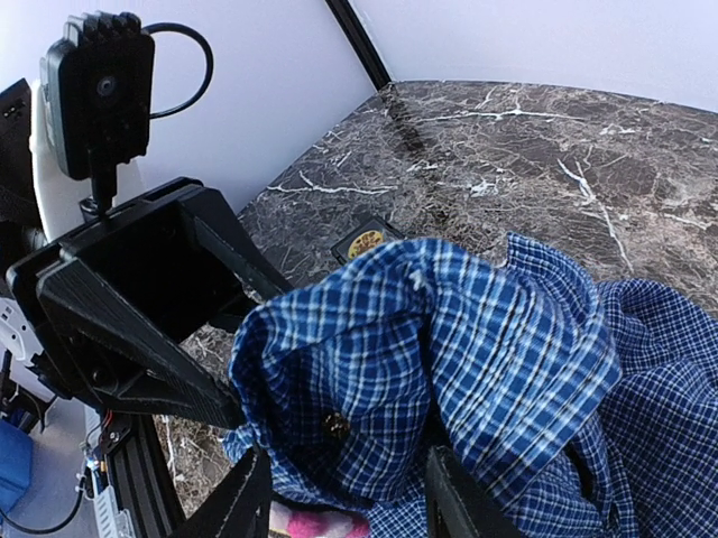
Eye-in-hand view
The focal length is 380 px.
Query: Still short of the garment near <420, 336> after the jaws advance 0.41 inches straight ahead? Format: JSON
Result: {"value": true}
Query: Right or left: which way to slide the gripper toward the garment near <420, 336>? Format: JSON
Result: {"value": "right"}
